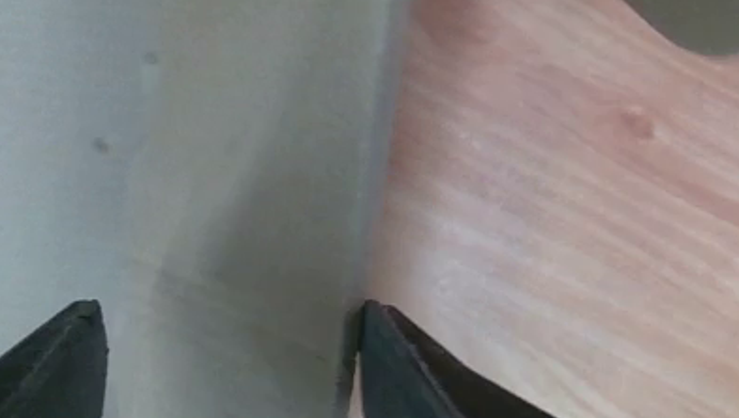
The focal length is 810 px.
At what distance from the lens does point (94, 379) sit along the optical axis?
0.131 metres

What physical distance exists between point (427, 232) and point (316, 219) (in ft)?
0.234

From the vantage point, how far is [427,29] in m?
0.201

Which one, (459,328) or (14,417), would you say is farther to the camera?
(459,328)

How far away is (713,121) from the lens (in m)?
0.209

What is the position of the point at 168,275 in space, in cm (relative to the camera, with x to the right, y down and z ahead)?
(-4.2, 1.4, 16.4)

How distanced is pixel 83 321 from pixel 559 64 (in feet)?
0.427

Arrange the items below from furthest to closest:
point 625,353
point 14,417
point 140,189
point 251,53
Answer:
point 625,353 > point 140,189 > point 251,53 > point 14,417

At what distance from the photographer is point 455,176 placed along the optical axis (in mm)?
208

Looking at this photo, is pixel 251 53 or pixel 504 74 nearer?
pixel 251 53

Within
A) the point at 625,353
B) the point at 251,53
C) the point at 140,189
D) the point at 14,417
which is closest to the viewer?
the point at 14,417

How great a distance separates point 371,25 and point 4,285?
0.127 m

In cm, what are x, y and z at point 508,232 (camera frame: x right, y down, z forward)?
(3.3, 0.6, 21.1)

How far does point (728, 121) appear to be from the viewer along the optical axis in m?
0.209

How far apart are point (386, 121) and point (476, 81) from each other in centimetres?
7.1

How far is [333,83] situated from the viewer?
13.8 cm

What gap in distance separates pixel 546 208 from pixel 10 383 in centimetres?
14.5

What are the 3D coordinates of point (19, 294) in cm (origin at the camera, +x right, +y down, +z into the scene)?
(-9.2, 2.3, 20.1)

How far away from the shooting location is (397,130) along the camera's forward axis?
0.205 meters

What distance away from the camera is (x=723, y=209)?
213 mm

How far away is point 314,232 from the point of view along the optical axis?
0.469ft
